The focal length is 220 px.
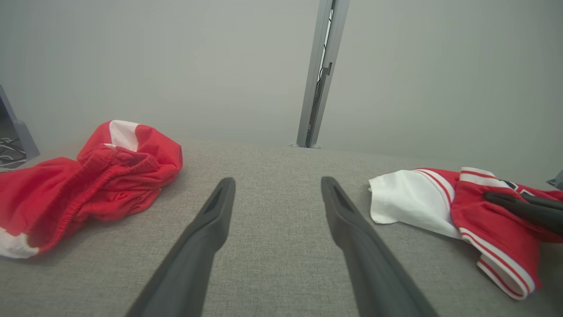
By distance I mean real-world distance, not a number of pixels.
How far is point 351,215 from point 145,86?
27.63 inches

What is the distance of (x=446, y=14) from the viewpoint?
1.758 feet

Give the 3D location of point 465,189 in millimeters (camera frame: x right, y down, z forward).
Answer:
(208, 25, 243)

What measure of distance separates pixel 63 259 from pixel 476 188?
0.412 metres

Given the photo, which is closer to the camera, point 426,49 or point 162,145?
point 162,145

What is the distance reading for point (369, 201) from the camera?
0.287m

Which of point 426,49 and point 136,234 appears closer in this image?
point 136,234

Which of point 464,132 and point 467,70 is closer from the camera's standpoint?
point 467,70

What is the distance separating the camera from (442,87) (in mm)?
631

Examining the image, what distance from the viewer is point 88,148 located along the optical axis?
247 mm

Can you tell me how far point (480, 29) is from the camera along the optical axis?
0.549 m

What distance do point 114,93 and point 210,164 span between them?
505 millimetres

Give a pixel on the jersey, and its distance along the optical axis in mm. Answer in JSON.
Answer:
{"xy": [483, 207], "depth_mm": 227}

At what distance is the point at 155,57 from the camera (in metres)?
0.558

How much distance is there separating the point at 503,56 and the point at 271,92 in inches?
26.18

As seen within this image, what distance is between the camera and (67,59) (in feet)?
1.779

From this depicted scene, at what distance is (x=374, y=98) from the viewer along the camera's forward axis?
65.1 centimetres

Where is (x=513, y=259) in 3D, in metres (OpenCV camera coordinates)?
(0.216, 0.087, 0.192)
